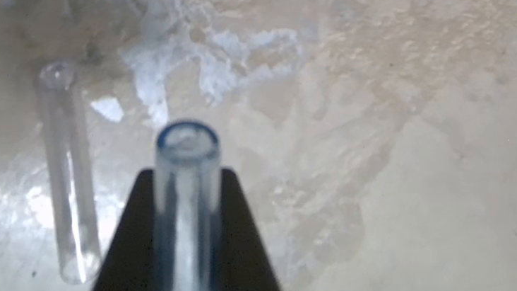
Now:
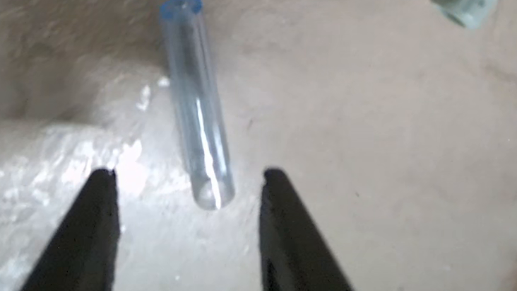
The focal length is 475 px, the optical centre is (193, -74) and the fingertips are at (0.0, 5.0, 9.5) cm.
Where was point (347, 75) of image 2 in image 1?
out of view
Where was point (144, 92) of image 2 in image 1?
[400, 117]
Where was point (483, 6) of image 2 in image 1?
out of view
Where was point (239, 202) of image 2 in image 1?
[441, 223]
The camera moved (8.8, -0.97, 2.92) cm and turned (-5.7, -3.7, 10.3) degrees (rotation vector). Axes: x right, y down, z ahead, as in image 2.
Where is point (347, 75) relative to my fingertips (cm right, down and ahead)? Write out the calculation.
In image 1: out of view, so can't triangulate
Depth by eye ≈ 12.2 cm
Right of the camera ≈ 4.0 cm
Down from the camera ≈ 3.6 cm
From the fingertips = (right, down, depth) − fingertips = (4.0, 3.6, 12.2) − (0.0, 5.0, 9.5) = (4.0, -1.4, 2.7) cm
Between the fingers? no
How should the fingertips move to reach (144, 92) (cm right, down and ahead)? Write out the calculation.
In image 1: (400, 117)
Lens distortion: small
Corrected for the turn = (400, 117) rotated by (5.7, 3.7, -10.3) degrees = (458, 27)
Parallax in x = 458 − 144 = 314 px
Pixels from centre = 458 − 193 = 265 px
Depth = (focal length × move right − pixels from centre × move ahead) ÷ parallax = (475 × 8.8 − 265 × 2.92) ÷ 314 = (4180 − 773.8) ÷ 314 = 3406.2 ÷ 314 = 10.8 cm
Right of the camera ≈ -1.1 cm
Down from the camera ≈ 3.6 cm
From the fingertips = (right, down, depth) − fingertips = (-1.1, 3.6, 10.8) − (0.0, 5.0, 9.5) = (-1.1, -1.4, 1.3) cm
Between the fingers? no
